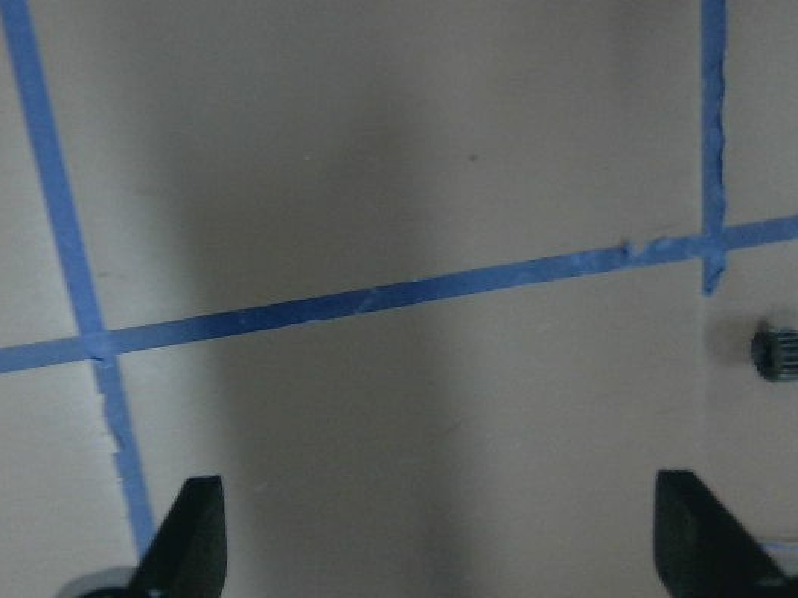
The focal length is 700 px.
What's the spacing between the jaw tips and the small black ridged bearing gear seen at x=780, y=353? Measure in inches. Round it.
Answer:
8
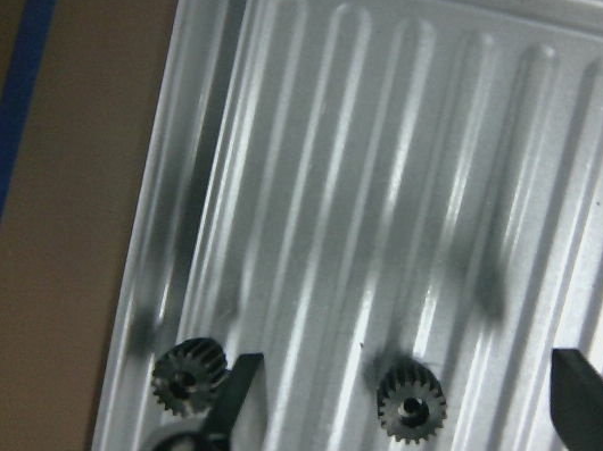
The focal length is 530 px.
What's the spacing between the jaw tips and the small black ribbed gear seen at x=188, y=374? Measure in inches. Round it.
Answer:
3
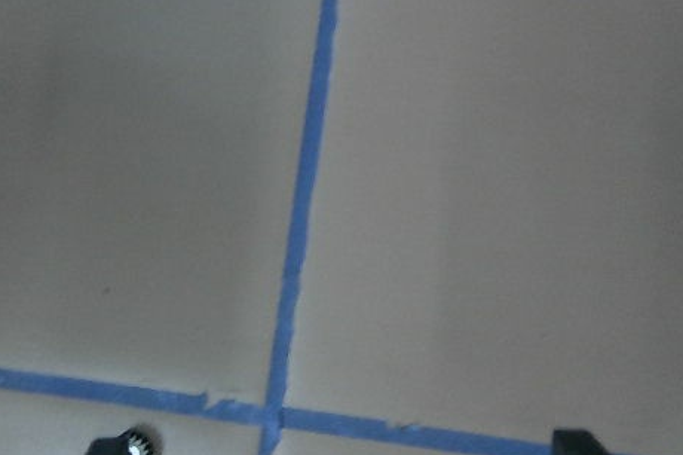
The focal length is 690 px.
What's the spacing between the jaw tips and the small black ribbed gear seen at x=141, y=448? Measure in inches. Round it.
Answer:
8
